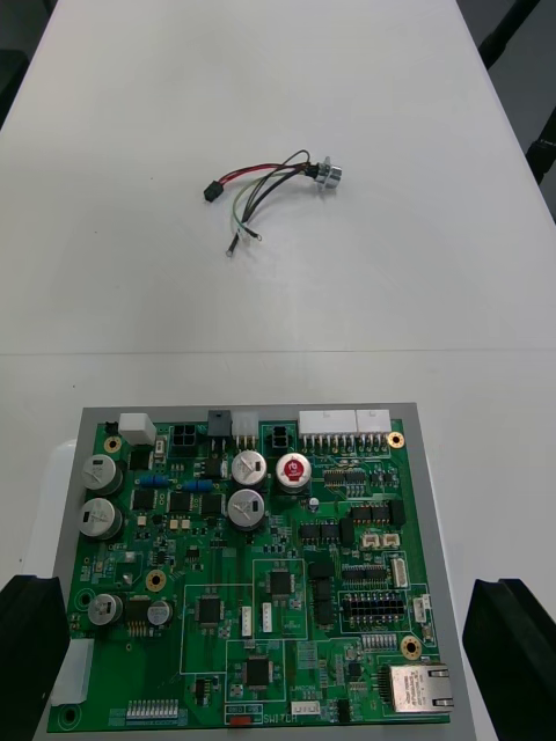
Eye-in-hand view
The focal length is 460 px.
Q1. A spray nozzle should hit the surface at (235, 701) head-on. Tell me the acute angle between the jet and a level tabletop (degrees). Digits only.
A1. 89

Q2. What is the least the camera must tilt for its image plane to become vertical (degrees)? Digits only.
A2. 60

